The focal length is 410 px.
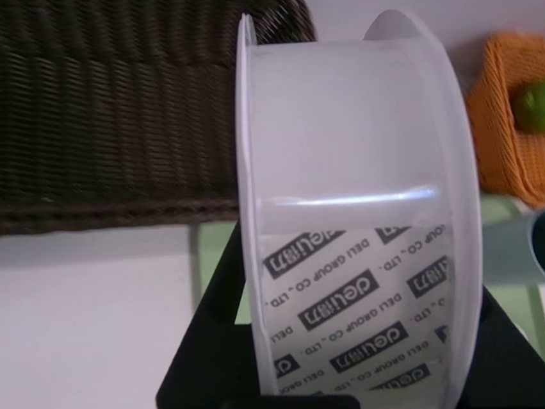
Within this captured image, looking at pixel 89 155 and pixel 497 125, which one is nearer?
pixel 89 155

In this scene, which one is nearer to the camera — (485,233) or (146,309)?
(146,309)

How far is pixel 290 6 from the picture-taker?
0.343 m

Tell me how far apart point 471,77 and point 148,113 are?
40.0cm

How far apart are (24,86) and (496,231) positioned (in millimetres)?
446

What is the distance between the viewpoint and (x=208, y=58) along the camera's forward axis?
15.69 inches

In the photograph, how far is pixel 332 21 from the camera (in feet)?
1.320

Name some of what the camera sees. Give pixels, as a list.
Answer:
- spool [355, 189]

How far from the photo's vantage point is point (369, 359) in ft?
0.248

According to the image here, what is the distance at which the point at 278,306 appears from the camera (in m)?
0.073

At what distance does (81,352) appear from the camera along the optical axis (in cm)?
33.1

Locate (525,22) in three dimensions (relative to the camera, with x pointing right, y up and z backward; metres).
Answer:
(0.271, 0.194, -0.425)

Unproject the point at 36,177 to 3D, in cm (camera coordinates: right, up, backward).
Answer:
(-19.1, 2.1, -34.5)

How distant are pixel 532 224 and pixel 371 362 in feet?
1.146

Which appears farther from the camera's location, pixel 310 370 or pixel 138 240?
pixel 138 240

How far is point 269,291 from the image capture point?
0.073 metres

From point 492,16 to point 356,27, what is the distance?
0.466 ft

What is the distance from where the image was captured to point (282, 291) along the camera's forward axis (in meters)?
0.073
